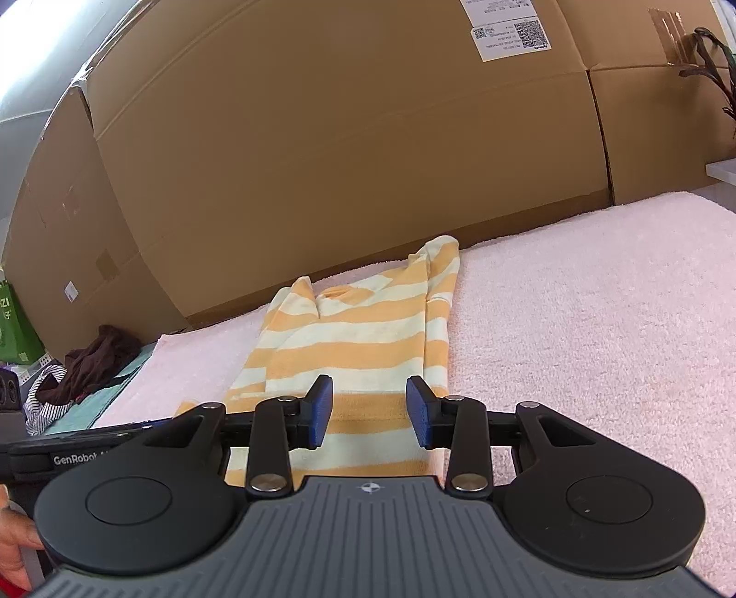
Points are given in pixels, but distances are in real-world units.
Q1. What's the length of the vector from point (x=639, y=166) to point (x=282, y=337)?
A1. Roughly 43.7 centimeters

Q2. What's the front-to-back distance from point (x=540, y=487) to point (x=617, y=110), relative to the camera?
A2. Roughly 20.8 centimeters

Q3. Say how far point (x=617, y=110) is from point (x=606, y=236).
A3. Roughly 16.3 centimeters

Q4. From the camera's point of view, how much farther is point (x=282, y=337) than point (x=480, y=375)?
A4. Roughly 13.0 centimeters

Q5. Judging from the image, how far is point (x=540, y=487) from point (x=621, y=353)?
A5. Roughly 13.6 centimeters

